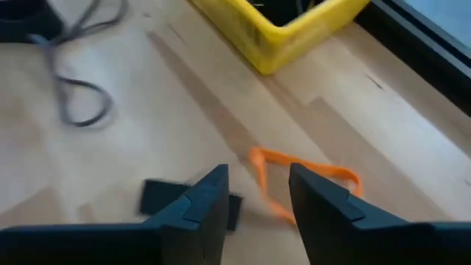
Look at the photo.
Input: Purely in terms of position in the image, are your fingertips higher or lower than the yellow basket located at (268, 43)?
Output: In the image, the fingertips appear lower than the yellow basket located at (268, 43).
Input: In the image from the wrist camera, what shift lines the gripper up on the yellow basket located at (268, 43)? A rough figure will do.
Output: Slide 0 inches to the right and 2 inches up.
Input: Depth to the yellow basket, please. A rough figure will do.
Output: The depth is 5 inches.
